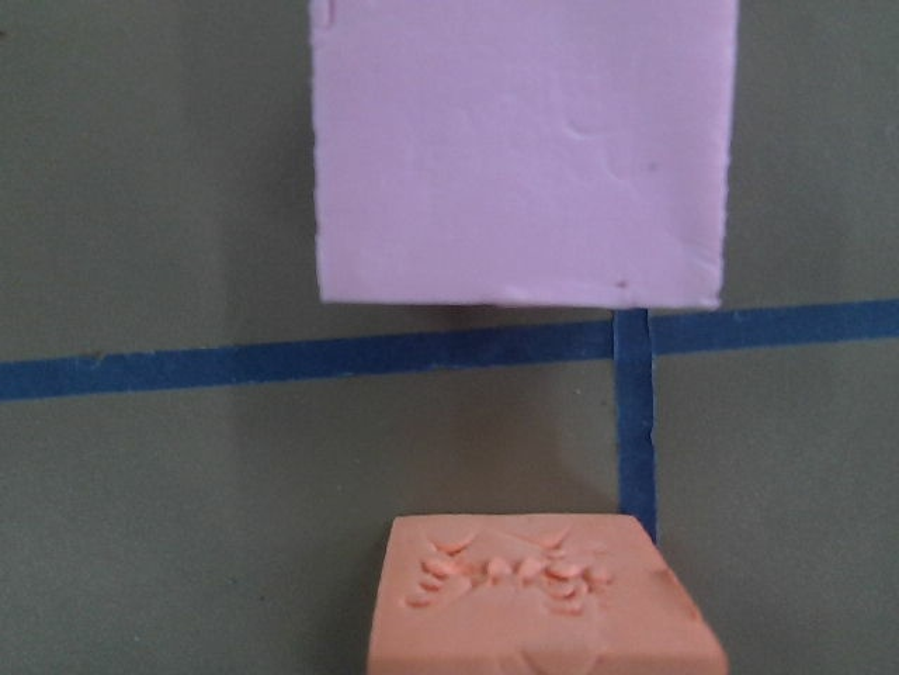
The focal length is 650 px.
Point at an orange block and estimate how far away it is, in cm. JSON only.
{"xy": [544, 594], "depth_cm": 12.8}
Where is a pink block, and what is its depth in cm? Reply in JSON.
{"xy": [520, 151], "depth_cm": 9.8}
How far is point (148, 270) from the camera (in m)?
0.157
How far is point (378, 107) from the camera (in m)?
0.096
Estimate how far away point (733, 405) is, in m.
0.165
